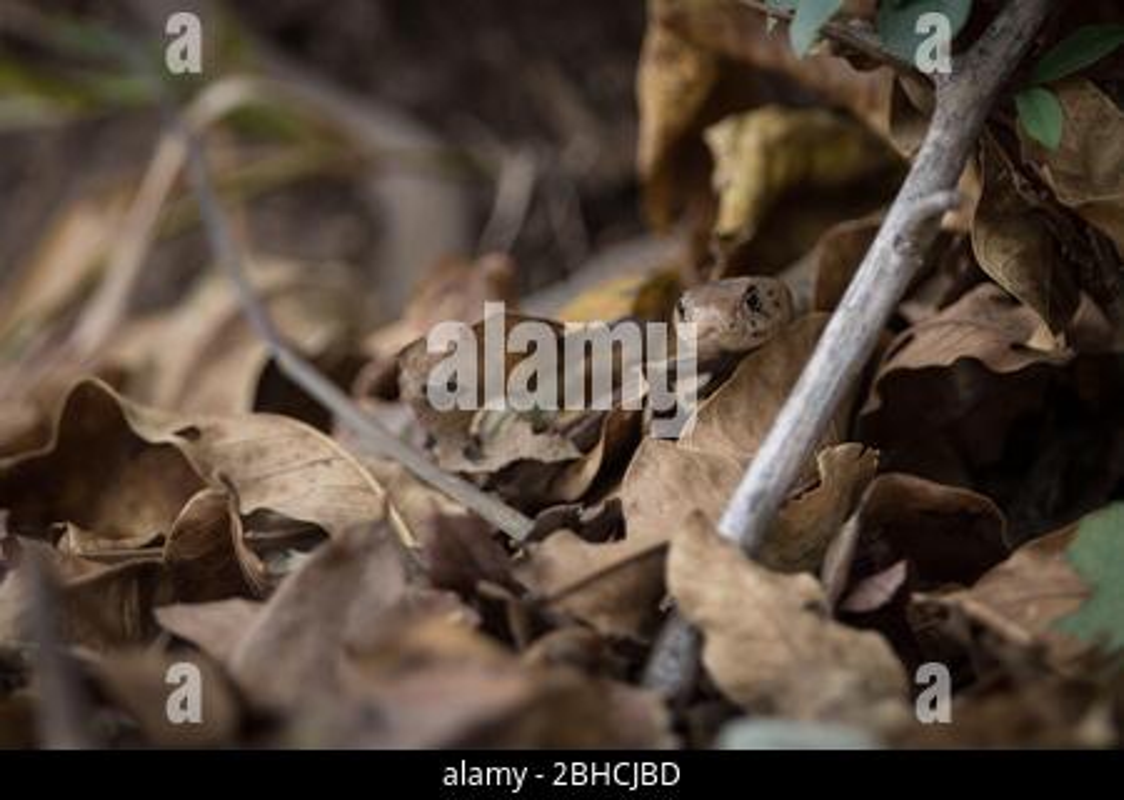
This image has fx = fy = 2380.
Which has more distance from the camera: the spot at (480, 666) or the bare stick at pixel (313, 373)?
the bare stick at pixel (313, 373)
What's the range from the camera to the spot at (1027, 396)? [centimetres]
48 cm
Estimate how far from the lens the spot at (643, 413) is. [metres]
0.46 m
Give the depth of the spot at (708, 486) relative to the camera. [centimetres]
42 cm
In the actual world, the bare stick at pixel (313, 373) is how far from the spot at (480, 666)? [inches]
7 in
